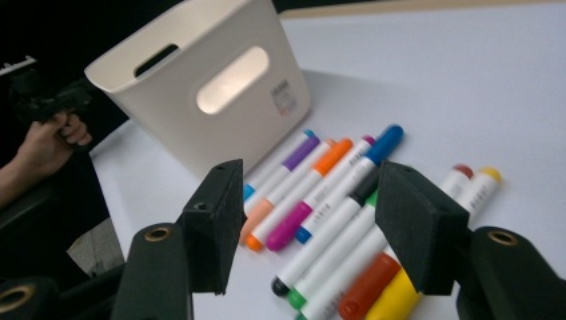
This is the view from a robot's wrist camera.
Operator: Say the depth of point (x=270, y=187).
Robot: 0.280 metres.
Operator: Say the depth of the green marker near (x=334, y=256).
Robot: 0.204 metres.
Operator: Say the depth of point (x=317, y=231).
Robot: 0.225 metres.
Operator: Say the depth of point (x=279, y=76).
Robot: 0.298 metres.
